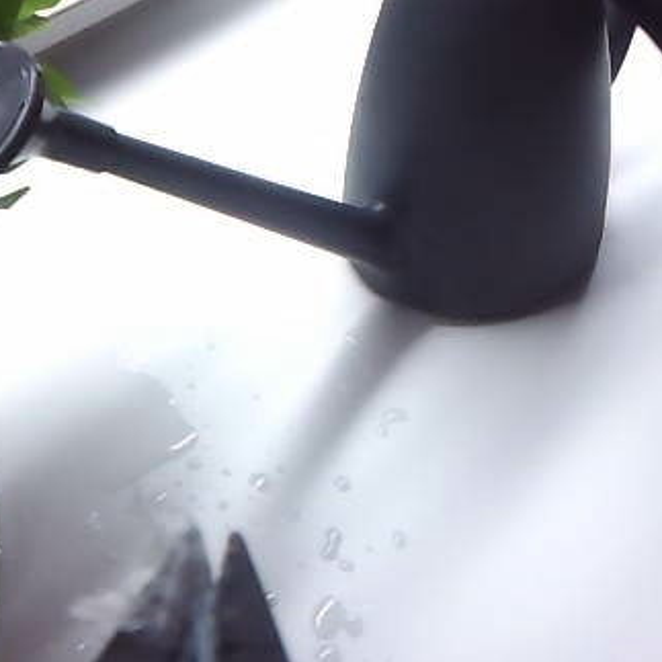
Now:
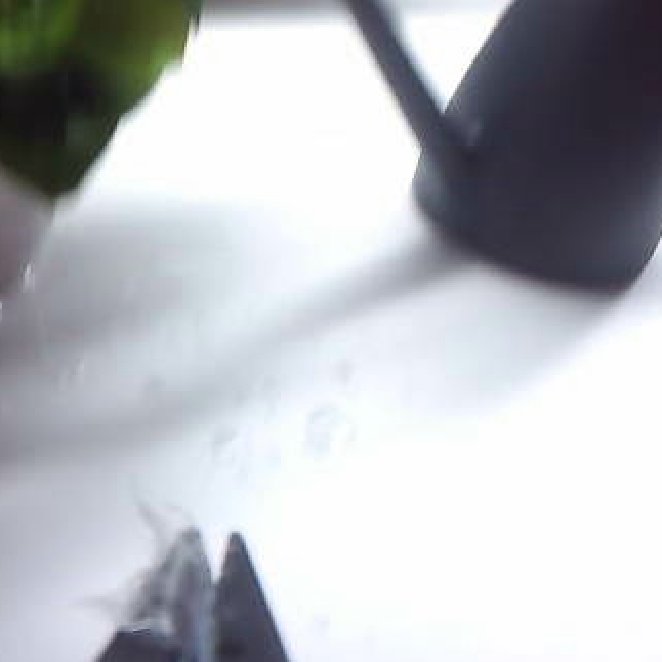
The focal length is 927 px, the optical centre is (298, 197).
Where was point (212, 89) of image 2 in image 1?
[115, 208]
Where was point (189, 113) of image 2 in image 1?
[101, 255]
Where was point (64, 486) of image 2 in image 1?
out of view
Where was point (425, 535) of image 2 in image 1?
out of view
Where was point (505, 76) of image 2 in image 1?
[391, 143]
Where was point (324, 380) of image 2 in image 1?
[320, 558]
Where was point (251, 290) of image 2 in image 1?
[221, 471]
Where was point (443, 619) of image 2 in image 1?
out of view
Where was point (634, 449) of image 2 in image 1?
[641, 501]
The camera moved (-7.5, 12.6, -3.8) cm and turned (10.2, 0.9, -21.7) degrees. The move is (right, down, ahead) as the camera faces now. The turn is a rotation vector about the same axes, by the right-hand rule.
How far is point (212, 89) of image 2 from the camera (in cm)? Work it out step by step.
Match in image 1: (115, 208)
Lens distortion: small
Corrected for the turn = (115, 208) rotated by (-10.2, -0.9, 21.7) degrees = (76, 298)
Parallax in y = 298 − 89 = 209 px
Pixels from centre = 298 − 197 = 101 px
Depth = (focal length × move down − pixels from centre × move ahead) ÷ parallax = (927 × 12.6 − 101 × (-3.8)) ÷ 209 = (11680.2 − (-383.8)) ÷ 209 = 12064 ÷ 209 = 57.7 cm
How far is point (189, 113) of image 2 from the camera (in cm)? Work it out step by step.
Match in image 1: (101, 255)
Lens distortion: small
Corrected for the turn = (101, 255) rotated by (-10.2, -0.9, 21.7) degrees = (43, 338)
Parallax in y = 338 − 113 = 225 px
Pixels from centre = 338 − 197 = 141 px
Depth = (focal length × move down − pixels from centre × move ahead) ÷ parallax = (927 × 12.6 − 141 × (-3.8)) ÷ 225 = (11680.2 − (-535.8)) ÷ 225 = 12216 ÷ 225 = 54.3 cm
